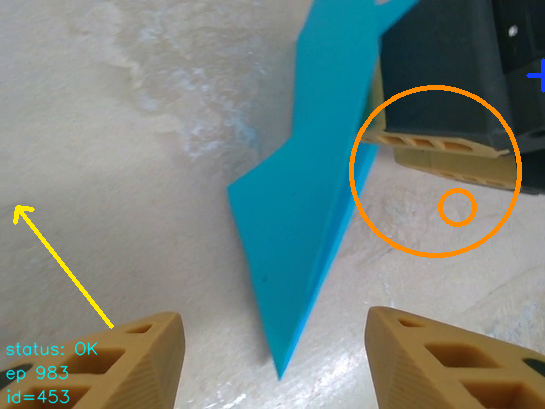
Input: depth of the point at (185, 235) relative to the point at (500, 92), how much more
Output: By about 66 mm.
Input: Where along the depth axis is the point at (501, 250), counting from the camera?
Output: Its depth is about 238 mm.
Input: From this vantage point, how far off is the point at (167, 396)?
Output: Approximately 81 mm.
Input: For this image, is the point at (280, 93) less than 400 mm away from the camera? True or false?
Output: True
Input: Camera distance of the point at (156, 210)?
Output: Roughly 158 mm.
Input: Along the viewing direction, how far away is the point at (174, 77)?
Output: The point at (174, 77) sits about 176 mm away.
